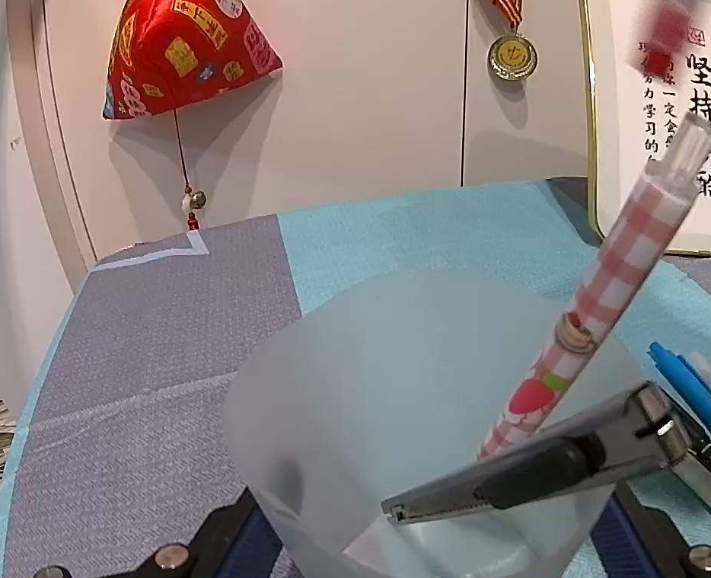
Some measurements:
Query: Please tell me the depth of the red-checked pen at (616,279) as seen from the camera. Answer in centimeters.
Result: 6.8 centimeters
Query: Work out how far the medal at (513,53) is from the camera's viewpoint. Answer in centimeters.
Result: 52.3 centimeters
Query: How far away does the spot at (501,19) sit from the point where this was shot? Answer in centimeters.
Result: 50.8 centimeters
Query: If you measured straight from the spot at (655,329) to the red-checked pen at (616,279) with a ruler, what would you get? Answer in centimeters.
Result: 19.8 centimeters
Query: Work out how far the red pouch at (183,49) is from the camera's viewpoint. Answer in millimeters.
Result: 359 millimeters
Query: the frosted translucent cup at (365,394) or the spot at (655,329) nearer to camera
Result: the frosted translucent cup at (365,394)
